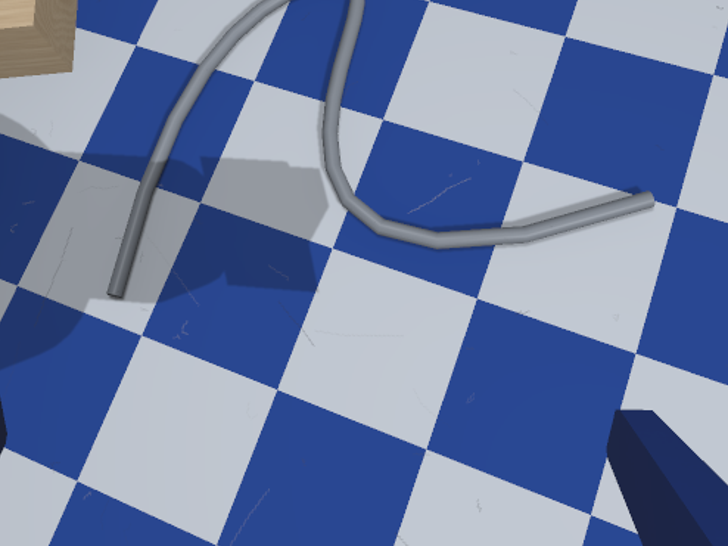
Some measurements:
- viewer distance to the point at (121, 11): 29.0 centimetres
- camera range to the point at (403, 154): 26.9 centimetres
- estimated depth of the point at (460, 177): 26.6 centimetres
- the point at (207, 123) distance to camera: 27.6 centimetres
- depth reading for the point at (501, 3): 28.1 centimetres
